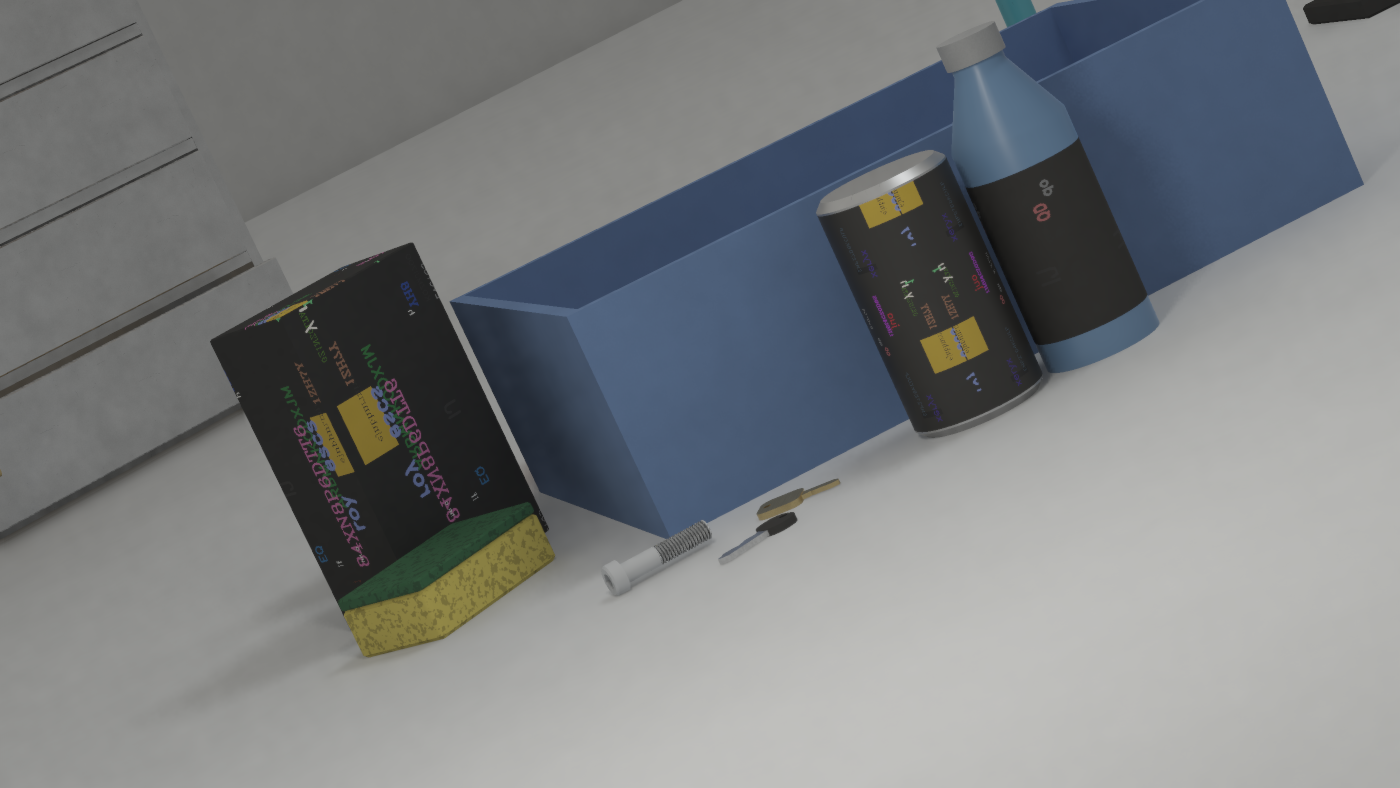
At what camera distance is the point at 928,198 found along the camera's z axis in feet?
5.141

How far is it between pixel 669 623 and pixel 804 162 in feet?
1.749

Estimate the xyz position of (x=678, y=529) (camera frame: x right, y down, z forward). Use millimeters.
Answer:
(-10, 65, 1642)

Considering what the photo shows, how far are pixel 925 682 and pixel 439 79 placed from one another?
182.18 inches

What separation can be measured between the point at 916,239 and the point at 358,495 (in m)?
0.342

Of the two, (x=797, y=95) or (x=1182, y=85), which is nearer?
(x=1182, y=85)

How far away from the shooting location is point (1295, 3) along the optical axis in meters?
2.480

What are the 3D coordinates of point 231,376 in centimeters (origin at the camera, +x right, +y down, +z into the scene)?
(-24.1, -0.9, 175.6)

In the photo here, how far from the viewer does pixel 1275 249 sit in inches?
65.68

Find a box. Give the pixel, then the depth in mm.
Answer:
(370,415), 1740 mm

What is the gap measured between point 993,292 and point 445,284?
5.557ft

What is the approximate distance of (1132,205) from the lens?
169.3 cm

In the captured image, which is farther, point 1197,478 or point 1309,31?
point 1309,31

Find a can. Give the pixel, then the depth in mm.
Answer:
(930, 294), 1570 mm

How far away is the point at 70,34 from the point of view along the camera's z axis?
293.7 centimetres

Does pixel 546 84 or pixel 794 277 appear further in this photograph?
pixel 546 84

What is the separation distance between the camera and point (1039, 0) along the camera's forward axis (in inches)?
130.26

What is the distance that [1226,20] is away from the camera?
1.701 m

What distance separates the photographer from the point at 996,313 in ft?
5.191
